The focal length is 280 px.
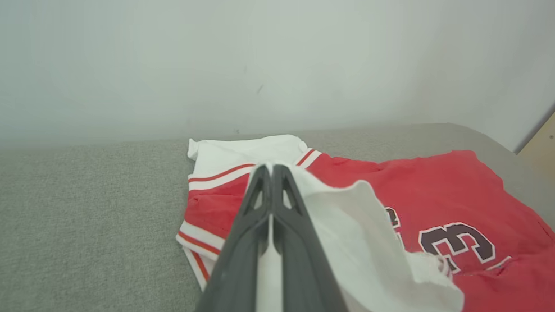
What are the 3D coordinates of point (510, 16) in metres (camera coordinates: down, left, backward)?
(-0.340, -0.564, -0.663)

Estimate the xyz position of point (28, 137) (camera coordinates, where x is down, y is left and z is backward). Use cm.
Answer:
(-2.8, 36.7, -37.4)

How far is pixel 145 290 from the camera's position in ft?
0.56

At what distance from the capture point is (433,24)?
22.89 inches

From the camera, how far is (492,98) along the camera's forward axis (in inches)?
33.13

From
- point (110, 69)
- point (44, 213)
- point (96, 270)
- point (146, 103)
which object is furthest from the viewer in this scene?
point (146, 103)

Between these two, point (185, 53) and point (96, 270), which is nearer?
point (96, 270)

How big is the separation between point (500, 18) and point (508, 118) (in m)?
0.46

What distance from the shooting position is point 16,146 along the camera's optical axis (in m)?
0.37

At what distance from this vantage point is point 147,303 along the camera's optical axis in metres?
0.17

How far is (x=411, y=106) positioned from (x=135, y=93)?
2.061 feet

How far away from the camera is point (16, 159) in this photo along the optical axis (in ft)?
0.81

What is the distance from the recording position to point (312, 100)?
560 mm

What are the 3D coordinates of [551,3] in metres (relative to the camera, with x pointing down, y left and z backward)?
(-0.399, -0.713, -0.700)

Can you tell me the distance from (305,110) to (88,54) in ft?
1.25

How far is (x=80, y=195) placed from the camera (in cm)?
22.5

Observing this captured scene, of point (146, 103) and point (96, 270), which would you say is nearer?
point (96, 270)

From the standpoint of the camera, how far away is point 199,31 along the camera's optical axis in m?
0.40

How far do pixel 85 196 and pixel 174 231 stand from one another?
8.8 centimetres

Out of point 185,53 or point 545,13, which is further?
point 545,13

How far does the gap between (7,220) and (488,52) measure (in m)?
0.96

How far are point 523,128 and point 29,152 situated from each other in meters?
1.46

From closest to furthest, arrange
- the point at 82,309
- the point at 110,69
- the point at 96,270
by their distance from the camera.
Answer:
the point at 82,309
the point at 96,270
the point at 110,69
